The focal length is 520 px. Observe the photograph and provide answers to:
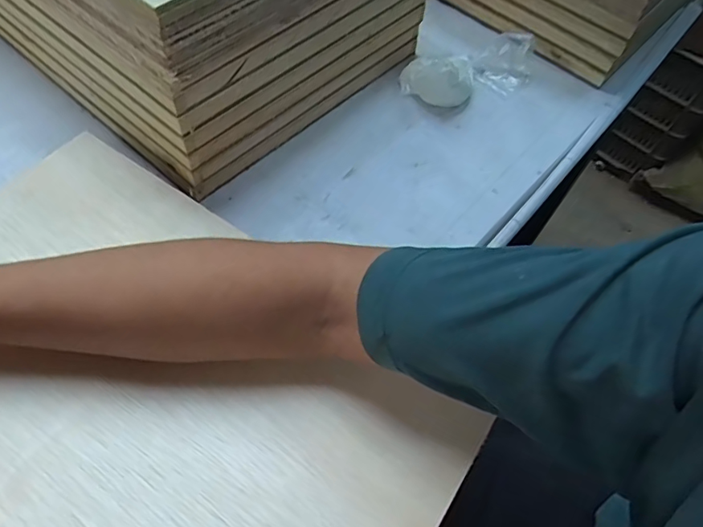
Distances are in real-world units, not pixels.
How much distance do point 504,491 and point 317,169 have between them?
33.5 centimetres

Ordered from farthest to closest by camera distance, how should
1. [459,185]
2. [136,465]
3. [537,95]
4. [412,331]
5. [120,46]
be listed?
[537,95]
[459,185]
[120,46]
[136,465]
[412,331]

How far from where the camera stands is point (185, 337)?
294 mm

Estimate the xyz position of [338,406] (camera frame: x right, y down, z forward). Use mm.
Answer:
(-8, 91, 332)

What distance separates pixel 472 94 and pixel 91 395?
0.43 metres

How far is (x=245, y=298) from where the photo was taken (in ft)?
0.94

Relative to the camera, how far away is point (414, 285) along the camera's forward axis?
0.27 m

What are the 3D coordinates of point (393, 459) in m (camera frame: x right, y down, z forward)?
(0.025, 0.119, 0.317)

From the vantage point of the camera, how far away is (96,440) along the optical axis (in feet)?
1.02

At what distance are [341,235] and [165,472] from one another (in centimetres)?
21.7

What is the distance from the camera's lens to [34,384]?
326 millimetres

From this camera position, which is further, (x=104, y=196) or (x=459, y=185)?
(x=459, y=185)

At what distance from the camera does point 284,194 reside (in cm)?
45.2

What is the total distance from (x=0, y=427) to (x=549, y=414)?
0.31 metres

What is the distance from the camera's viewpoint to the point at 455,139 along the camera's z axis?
1.652 feet

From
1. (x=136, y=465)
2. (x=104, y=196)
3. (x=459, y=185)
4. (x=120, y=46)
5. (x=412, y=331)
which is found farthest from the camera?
(x=459, y=185)

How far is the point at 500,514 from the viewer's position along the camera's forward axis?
47.9 centimetres

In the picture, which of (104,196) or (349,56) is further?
(349,56)

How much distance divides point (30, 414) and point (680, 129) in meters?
1.66

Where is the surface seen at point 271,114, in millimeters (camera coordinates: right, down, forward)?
(-68, -127, 444)

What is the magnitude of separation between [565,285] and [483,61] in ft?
1.27

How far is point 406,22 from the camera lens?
1.685 feet
